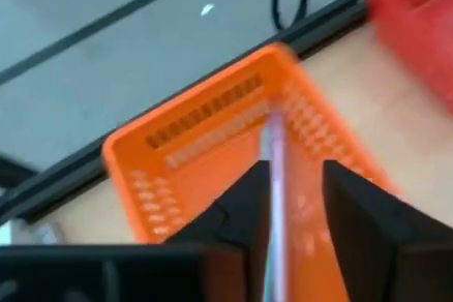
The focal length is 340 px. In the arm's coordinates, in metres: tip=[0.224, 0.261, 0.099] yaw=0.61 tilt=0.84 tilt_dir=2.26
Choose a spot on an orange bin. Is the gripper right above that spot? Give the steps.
Orange bin: pixel (180, 153)
Where the gripper would land: (300, 231)
Gap right in the picture: about -0.074 m
Gap up in the picture: about 0.047 m
Picture right, in the arm's axes = (cos(yaw), sin(yaw)) = (cos(0.61), sin(0.61)) = (0.820, 0.573)
Picture up, in the arm's axes = (-sin(yaw), cos(yaw)) = (-0.573, 0.820)
Move = gap right * picture right + gap up * picture up = -0.074 * (0.820, 0.573) + 0.047 * (-0.573, 0.820) = (-0.088, -0.004) m
Target = tip + move = (0.224, 0.261) + (-0.088, -0.004) = (0.136, 0.257) m
Distance to move = sqrt((-0.088)^2 + (-0.004)^2) = 0.088 m
Lined up (within 0.02 m)? 0.088 >= 0.02, so no
